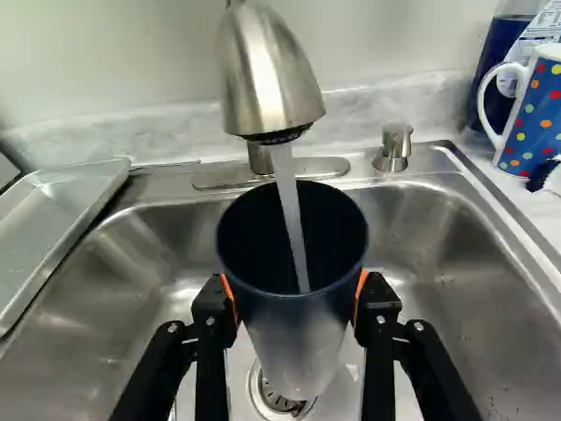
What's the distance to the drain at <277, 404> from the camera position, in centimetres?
32.3 centimetres
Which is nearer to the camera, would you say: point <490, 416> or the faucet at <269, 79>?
the faucet at <269, 79>
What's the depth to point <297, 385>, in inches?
5.7 inches
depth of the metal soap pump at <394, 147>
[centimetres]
33.1 centimetres
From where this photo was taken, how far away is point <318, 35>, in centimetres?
34.2 centimetres
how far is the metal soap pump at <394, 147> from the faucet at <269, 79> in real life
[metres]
0.294 metres
